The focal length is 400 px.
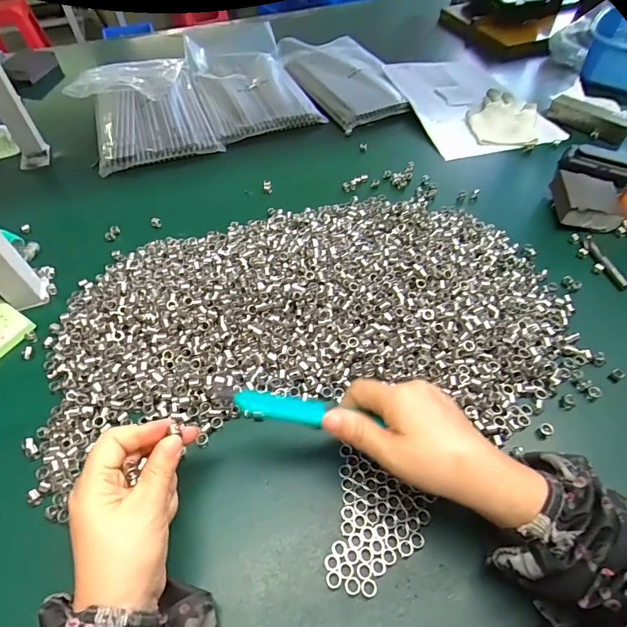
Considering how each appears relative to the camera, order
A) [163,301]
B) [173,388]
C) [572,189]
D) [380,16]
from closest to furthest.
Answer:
[173,388], [163,301], [572,189], [380,16]

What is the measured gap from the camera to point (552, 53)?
831mm

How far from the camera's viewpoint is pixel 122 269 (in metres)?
0.459

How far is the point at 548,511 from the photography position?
9.08 inches

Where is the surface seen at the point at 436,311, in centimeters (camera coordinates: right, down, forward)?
(12.2, -0.2, 40.0)

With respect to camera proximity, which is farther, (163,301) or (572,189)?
(572,189)

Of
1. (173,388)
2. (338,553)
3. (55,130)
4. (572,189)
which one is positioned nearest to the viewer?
(338,553)

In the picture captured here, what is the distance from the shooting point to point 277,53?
82.7 cm

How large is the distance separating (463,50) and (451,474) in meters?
1.008

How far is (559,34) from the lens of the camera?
2.703 feet

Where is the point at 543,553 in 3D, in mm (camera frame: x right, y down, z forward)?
(130, 135, 226)

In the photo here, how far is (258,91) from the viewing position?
0.725m

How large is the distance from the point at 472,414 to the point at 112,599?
285 mm

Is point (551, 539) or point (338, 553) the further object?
point (338, 553)

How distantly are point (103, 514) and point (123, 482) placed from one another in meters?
0.025

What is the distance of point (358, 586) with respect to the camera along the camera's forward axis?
0.899 ft

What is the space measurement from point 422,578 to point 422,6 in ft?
4.761

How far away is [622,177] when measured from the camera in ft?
1.621

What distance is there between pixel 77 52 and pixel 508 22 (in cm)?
95.3

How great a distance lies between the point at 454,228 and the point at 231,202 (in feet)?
0.979

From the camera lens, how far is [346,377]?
371mm

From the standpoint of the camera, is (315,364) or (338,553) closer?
(338,553)

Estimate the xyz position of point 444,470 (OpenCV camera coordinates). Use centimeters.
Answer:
(7.8, 9.3, 23.8)
